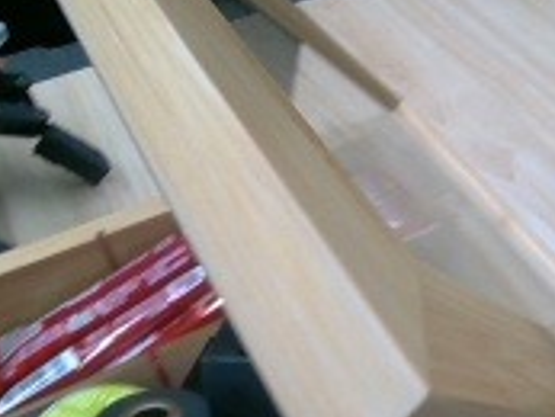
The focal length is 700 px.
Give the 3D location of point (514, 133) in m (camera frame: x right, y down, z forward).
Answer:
(0.156, -0.050, 0.444)

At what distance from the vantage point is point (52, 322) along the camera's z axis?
320 mm

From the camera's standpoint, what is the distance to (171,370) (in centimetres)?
28.6

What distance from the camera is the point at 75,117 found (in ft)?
1.625

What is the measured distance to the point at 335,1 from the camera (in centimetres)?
56.9

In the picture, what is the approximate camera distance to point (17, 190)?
454mm

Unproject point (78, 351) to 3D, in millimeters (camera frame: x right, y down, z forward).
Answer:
(-78, 58, 301)

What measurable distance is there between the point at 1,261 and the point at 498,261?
209mm

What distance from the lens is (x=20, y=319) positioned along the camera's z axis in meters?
0.332

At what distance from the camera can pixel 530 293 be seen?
0.900 feet

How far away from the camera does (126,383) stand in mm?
279

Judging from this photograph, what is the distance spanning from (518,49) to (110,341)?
0.364m

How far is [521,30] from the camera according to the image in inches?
20.54

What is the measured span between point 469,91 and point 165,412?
0.442 metres

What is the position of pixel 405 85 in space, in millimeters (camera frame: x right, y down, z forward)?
(91, -87, 489)
